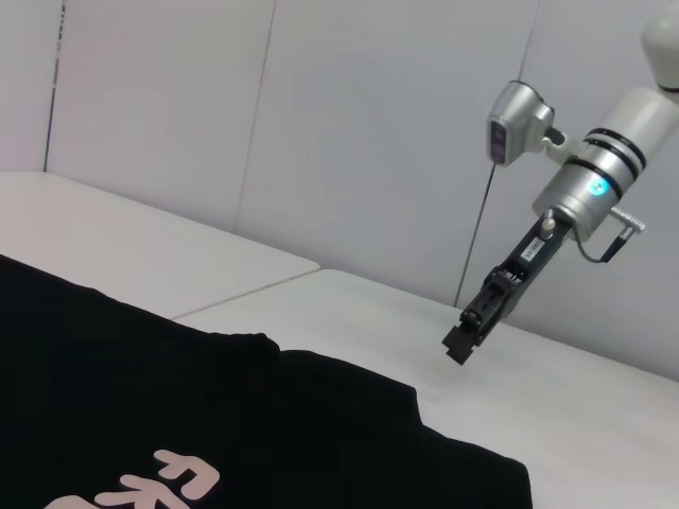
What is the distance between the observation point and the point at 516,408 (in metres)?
0.605

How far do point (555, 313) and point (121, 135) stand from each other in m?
0.738

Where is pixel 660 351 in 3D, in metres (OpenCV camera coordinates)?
(0.415, 0.118, 0.825)

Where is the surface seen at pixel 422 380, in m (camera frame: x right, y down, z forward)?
(0.087, 0.117, 0.622)

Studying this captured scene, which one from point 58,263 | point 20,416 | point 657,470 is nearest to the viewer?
point 20,416

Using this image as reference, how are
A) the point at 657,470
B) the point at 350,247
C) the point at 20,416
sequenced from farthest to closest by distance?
the point at 350,247, the point at 657,470, the point at 20,416

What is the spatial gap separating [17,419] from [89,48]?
81.8cm

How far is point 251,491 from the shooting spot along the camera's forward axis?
0.394 m

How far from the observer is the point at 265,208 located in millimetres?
1013

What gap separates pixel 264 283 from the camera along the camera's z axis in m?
0.810

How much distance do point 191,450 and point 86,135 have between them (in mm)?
826

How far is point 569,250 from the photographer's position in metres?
0.849

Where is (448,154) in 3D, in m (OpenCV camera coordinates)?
(0.160, -0.144, 0.892)

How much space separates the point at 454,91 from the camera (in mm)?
878

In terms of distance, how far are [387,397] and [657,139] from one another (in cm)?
32.0

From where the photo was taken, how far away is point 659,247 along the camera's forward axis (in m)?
0.811

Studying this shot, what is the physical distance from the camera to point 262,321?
679 millimetres

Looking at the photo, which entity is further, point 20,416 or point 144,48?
point 144,48

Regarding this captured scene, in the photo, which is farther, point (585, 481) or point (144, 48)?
point (144, 48)

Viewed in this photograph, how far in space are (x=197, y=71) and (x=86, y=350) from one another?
0.612 meters

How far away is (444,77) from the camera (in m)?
0.881

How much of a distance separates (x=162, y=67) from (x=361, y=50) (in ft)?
1.089

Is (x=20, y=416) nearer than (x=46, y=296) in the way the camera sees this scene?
Yes
